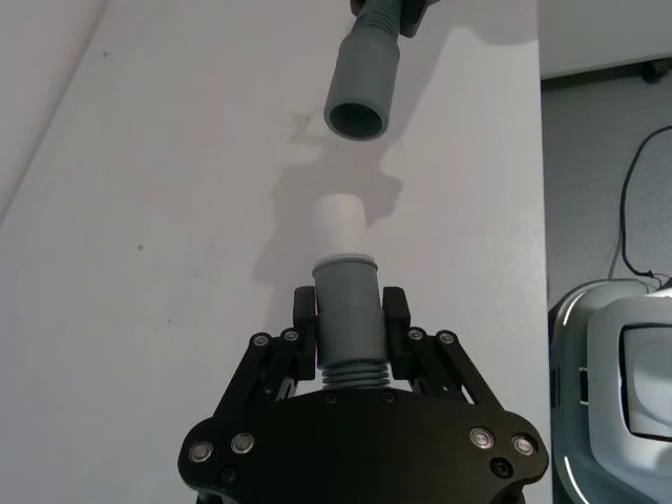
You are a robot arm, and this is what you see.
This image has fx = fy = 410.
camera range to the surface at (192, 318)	33.8 centimeters
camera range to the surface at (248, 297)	34.2 centimeters
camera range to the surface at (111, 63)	52.3 centimeters
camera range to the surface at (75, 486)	28.9 centimeters
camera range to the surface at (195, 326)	33.5 centimeters
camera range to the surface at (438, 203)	35.8 centimeters
